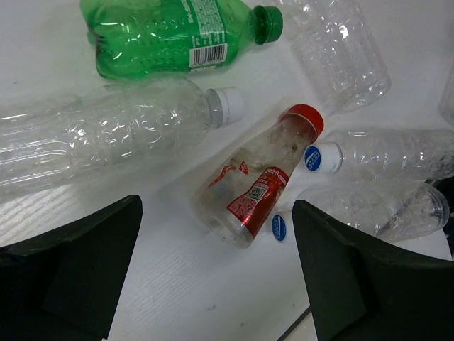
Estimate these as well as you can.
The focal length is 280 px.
[request] After releasing the green bottle at (142, 38), which way in the camera image should the wrist move to get to the white-capped bottle at (408, 154), left or right?
[reply] right
[request] Which would a tape measure from the camera show a smaller reading for, the green bottle at (142, 38) or the white-capped bottle at (408, 154)?
[reply] the green bottle
[request] Suppose a straight sweep across the picture passes the red-capped bottle at (238, 199) and then the white-capped bottle at (408, 154). Does it end on the right or left side?
[reply] right
[request] Would the white-capped bottle at (408, 154) need a longer hook than the green bottle at (142, 38) to pull it in to the camera?
[reply] yes
[request] If the picture were rotated 90 degrees to the right, would the red-capped bottle at (238, 199) sit above or below the green bottle at (142, 38)?
[reply] below
